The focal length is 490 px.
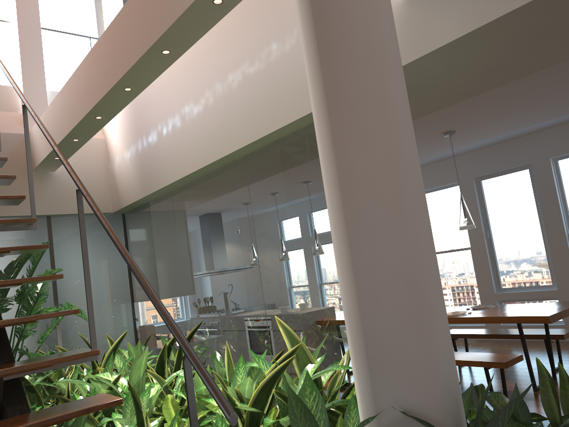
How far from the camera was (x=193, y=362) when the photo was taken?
1354 millimetres

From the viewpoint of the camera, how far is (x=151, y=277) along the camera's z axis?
16.3ft

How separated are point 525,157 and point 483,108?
109 inches

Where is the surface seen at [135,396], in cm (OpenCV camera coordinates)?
(-65, 79, 213)

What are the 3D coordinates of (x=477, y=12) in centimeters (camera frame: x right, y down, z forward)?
(81, -84, 206)

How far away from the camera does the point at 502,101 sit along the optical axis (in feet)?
13.6

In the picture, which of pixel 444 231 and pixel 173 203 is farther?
pixel 444 231

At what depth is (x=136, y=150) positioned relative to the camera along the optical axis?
4.77m

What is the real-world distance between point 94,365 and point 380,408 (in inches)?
101

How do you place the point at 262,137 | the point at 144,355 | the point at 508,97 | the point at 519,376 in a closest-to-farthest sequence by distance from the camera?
the point at 144,355 → the point at 262,137 → the point at 508,97 → the point at 519,376

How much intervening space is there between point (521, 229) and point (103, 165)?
5.44 metres

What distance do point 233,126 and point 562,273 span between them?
5.00m

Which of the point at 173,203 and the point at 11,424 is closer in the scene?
the point at 11,424

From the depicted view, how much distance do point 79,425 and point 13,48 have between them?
5.84 metres

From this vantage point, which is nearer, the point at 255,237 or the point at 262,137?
the point at 262,137

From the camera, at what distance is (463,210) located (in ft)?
15.9

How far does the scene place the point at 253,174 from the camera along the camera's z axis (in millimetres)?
3560

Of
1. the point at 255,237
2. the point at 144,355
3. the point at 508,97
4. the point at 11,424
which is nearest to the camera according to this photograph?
the point at 11,424

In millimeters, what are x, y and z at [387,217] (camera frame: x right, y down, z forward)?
(314, 13, 1499)

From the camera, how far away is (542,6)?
1.95 meters

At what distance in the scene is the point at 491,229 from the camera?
7070mm

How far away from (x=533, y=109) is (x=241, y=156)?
2806 mm

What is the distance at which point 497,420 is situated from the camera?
4.40 ft
